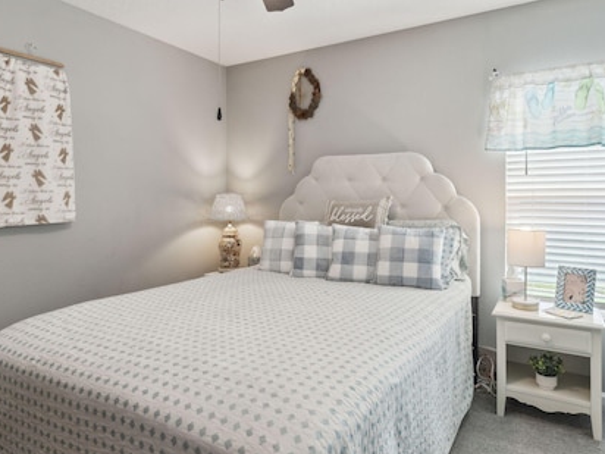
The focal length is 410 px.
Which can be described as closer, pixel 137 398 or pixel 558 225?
pixel 137 398

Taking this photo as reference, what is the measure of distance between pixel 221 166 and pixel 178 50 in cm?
110

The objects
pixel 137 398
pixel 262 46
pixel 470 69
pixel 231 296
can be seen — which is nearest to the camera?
pixel 137 398

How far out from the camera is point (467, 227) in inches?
106

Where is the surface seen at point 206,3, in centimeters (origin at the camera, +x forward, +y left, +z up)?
(271, 63, 150)

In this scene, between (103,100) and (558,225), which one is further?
(103,100)

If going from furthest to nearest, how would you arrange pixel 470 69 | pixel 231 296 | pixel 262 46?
pixel 262 46
pixel 470 69
pixel 231 296

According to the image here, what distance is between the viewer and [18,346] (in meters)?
1.60

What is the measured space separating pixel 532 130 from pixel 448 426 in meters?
1.83

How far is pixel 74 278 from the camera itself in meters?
2.96

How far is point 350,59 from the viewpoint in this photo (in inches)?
129

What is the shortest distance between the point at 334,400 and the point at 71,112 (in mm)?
2694

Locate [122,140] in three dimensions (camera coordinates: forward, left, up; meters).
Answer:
(3.19, 1.36, 0.67)

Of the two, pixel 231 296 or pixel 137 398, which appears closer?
pixel 137 398

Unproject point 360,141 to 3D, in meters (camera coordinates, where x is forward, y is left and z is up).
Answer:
(3.27, -0.49, 0.70)

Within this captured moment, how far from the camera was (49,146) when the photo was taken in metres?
2.70

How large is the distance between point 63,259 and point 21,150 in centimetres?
75

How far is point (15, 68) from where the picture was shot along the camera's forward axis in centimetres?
253

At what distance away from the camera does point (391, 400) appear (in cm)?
128

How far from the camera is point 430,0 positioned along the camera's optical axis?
2535 millimetres

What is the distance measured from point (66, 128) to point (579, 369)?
3.61 metres

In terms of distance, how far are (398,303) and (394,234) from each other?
56 cm

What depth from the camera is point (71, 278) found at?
2.94 m
